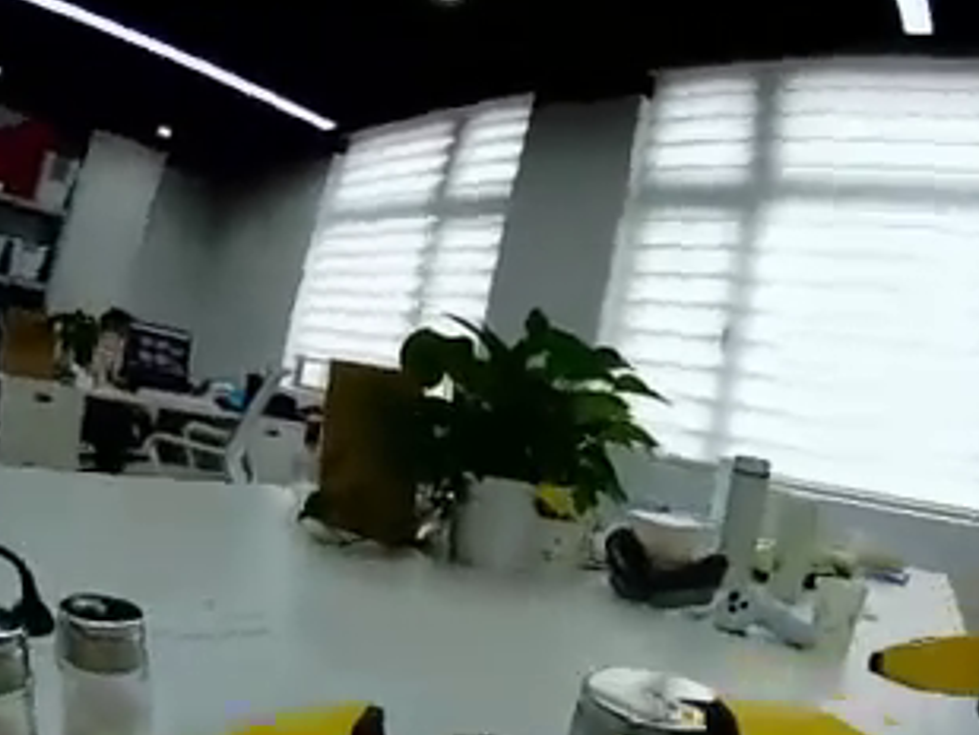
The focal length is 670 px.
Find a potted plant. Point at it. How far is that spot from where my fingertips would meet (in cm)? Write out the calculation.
Where the fingertips would meet: pixel (537, 670), depth ≈ 12.4 cm
Potted plant: pixel (518, 422), depth ≈ 91.0 cm
Forward = object depth - fingertip depth = 91.0 - 12.4 = 78.6 cm
Right of the fingertips ≈ -4.2 cm
Down from the fingertips ≈ -3.7 cm
Total distance = √(forward² + right² + down²) = √(78.6² + (-4.2)² + (-3.7)²) = 78.8 cm
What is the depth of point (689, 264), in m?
2.597
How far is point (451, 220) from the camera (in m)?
3.434
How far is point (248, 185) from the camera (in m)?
4.746
